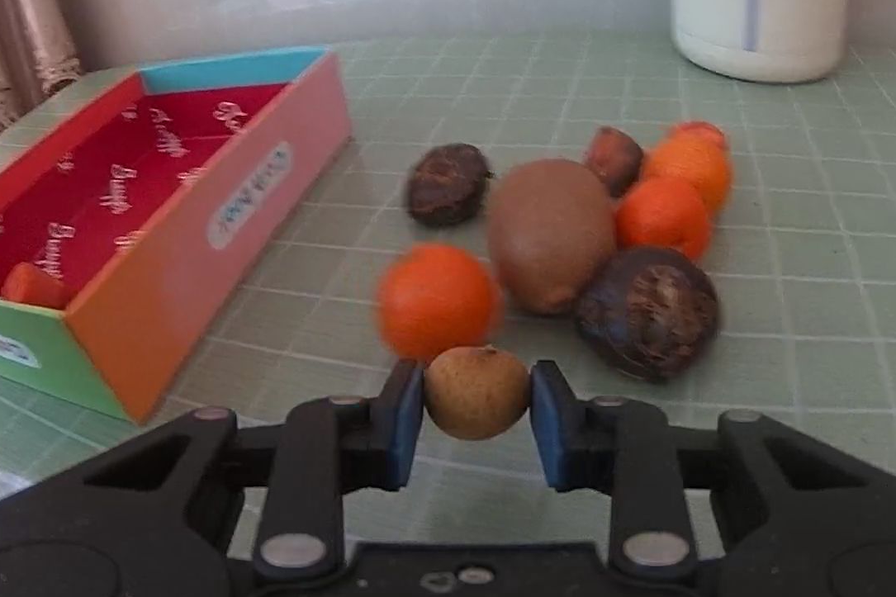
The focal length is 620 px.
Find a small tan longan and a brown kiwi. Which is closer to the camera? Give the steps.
Small tan longan: pixel (477, 393), depth ≈ 11.8 cm
Brown kiwi: pixel (552, 232), depth ≈ 20.9 cm
Comparison: 11.8 < 20.9
Closer to the camera: small tan longan
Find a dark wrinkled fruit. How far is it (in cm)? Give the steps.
Position in the image: (649, 310)
Opposite edges: (606, 363), (693, 263)
Size in pixels = √((693 - 606)² + (363 - 263)²) = 133 px
Actual size ≈ 4.3 cm
Distance = focal length · actual size / size in pixels = 620 · 4.3 / 133 = 20.0 cm
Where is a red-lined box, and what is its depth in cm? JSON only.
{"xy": [187, 218], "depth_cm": 22.6}
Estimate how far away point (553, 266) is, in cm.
20.6
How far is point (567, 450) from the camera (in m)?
0.090
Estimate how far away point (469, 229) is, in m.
0.282
